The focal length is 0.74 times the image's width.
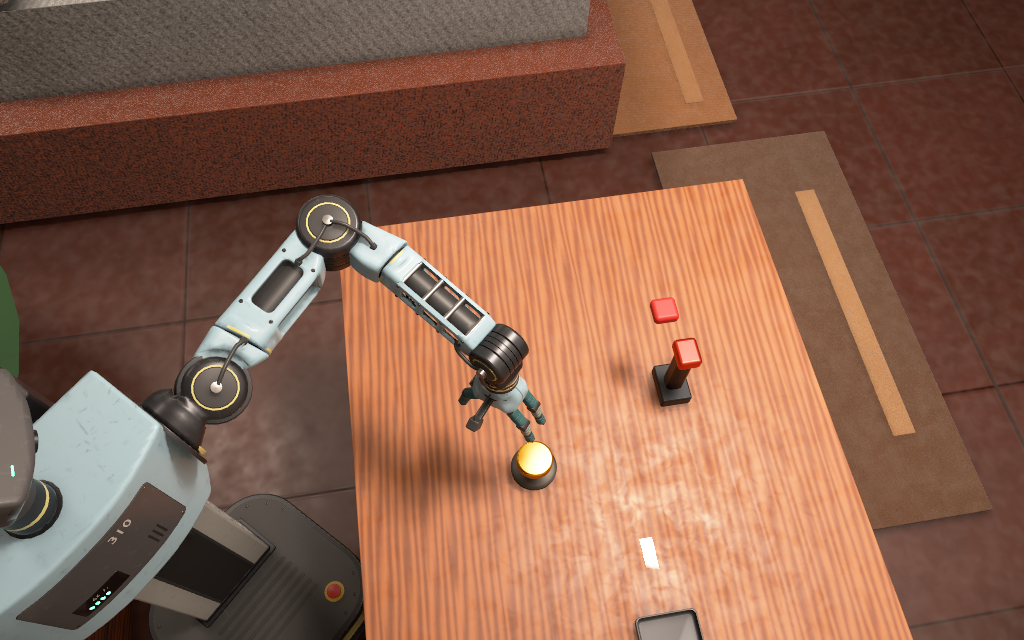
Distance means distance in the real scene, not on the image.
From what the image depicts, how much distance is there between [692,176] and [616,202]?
3.485ft

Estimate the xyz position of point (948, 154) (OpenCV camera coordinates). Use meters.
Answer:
(1.586, -0.601, 2.782)

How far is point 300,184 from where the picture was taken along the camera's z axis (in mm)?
2626

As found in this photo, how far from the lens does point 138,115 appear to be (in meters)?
2.257

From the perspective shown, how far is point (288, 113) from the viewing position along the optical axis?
2.324 m

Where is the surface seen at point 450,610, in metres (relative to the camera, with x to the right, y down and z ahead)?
(-0.108, 0.512, 1.348)

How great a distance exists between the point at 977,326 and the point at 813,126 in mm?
911

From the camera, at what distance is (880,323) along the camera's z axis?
2444mm

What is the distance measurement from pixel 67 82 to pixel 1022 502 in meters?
3.036

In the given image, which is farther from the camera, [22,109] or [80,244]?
[80,244]

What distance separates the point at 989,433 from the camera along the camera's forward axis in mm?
2300

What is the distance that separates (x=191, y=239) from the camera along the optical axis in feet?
8.510

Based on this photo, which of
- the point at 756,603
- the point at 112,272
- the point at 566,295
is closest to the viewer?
the point at 756,603

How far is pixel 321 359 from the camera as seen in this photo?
94.32 inches

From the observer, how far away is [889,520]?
216.0 cm

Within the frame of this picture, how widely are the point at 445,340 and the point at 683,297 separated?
1.691 ft

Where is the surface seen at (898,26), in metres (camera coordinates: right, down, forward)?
(1.553, -1.180, 3.076)

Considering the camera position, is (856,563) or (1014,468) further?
(1014,468)

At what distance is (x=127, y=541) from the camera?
96.2 centimetres

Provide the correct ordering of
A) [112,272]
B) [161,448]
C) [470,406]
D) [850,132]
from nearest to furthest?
[161,448] → [470,406] → [112,272] → [850,132]

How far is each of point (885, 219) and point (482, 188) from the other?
1403 millimetres

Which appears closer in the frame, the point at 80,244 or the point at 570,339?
the point at 570,339

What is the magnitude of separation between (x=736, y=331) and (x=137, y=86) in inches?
74.41
